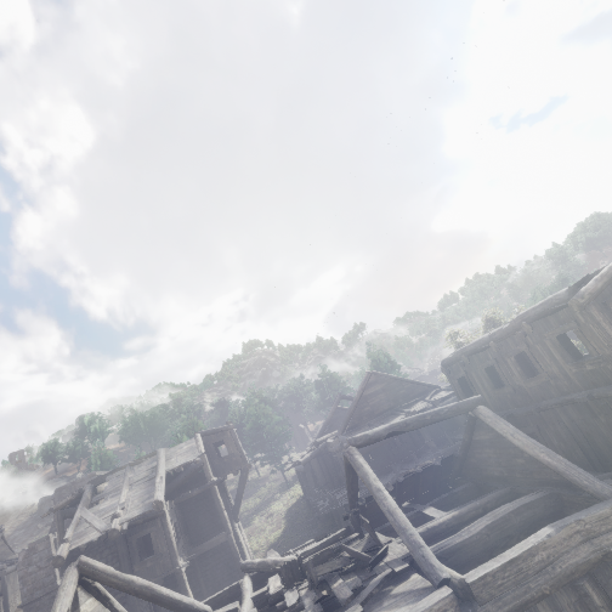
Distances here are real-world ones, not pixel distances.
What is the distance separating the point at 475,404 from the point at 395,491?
4.98 metres

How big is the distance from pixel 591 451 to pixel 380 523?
826 cm

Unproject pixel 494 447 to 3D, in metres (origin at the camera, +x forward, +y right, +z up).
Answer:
(14.11, 6.32, -4.74)

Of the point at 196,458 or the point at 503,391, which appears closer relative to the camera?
the point at 503,391

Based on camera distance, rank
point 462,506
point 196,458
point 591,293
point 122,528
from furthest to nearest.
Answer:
1. point 196,458
2. point 122,528
3. point 462,506
4. point 591,293

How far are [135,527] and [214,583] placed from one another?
677cm

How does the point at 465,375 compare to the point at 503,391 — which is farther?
the point at 465,375

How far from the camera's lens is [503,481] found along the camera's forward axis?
1423 cm

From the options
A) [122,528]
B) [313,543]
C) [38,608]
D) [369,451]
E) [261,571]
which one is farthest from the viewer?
[38,608]

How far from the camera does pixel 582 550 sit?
359 inches

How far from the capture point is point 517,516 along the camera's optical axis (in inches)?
449

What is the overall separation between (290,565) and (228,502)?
16.4 metres

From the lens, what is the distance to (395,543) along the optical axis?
12468mm

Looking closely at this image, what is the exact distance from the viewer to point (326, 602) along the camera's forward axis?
10.5m

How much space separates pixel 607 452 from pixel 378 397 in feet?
53.6

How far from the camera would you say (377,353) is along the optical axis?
48.1 meters

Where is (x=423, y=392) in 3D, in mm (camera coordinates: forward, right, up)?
(29578, 8361, -6210)

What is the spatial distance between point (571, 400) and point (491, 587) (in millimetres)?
7423

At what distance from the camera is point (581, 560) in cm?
901

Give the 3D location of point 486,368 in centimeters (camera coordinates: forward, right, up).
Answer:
(1743, 758, -260)

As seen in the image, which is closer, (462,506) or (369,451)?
(462,506)

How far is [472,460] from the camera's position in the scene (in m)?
15.8

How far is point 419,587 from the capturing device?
9702mm
